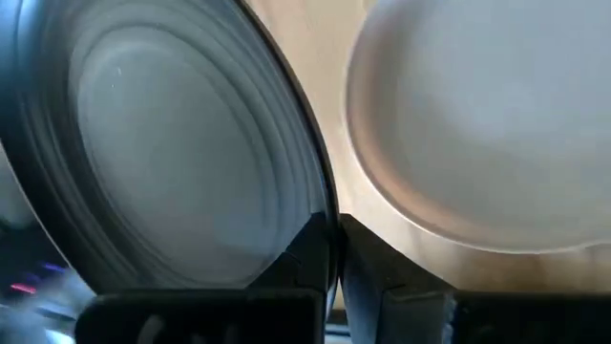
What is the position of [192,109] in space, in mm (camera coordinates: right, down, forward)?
(-49, -28, 130)

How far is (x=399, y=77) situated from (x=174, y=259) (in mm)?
176

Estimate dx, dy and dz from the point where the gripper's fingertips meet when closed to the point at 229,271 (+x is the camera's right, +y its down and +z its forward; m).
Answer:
(-0.048, 0.028, 0.040)

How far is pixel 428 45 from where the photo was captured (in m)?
0.19

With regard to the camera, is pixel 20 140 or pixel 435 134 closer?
pixel 20 140

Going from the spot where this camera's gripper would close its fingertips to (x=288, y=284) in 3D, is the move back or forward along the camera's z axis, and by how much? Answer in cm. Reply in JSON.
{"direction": "back", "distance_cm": 5.0}

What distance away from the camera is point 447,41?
0.19 meters

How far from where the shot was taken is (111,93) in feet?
0.47

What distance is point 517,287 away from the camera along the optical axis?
8.71 inches

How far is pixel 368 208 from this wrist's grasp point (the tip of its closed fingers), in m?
0.15

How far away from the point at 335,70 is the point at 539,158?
5.59 inches

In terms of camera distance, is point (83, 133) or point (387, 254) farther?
point (83, 133)

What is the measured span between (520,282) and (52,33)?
313 millimetres

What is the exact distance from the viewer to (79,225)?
0.17 meters

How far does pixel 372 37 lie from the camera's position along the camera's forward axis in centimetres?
19.6

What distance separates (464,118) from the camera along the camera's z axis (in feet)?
0.65

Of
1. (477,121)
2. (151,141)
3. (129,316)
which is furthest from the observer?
(477,121)

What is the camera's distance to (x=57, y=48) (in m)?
0.14

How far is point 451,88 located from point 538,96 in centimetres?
4.7

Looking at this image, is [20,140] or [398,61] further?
[398,61]

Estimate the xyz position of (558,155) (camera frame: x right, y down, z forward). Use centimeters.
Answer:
(15.0, -1.2, 18.2)

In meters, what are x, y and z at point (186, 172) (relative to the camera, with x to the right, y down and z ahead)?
(-0.056, -0.001, 0.144)

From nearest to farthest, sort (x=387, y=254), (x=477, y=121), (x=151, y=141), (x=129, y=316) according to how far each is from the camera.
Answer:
(x=129, y=316), (x=387, y=254), (x=151, y=141), (x=477, y=121)

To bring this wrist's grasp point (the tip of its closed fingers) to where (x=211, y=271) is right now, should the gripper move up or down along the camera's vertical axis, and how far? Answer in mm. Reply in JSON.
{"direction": "down", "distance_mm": 30}

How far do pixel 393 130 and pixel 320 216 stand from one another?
138 mm

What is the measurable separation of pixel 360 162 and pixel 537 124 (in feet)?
0.35

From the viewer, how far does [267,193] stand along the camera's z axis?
0.424 ft
